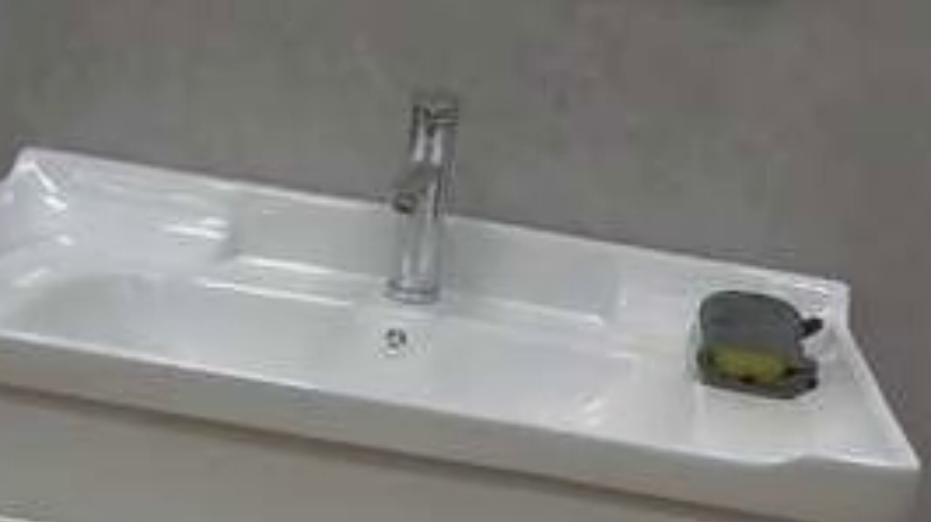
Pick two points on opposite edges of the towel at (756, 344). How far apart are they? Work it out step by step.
Real size: about 9.4 cm
Opposite edges: (698, 341), (806, 348)
Size in the image = sqrt((806 - 698)^2 + (348 - 341)^2) = 108 px
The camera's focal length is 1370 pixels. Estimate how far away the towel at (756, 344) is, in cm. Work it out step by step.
Depth = focal length * real size / size in the image = 1370 * 9.4 / 108 = 119.2 cm
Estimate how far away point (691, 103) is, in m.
1.29
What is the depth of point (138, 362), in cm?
87.2
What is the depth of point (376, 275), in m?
1.30
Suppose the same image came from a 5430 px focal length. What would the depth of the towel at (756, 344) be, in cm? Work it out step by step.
Depth = focal length * real size / size in the image = 5430 * 9.4 / 108 = 472.6 cm
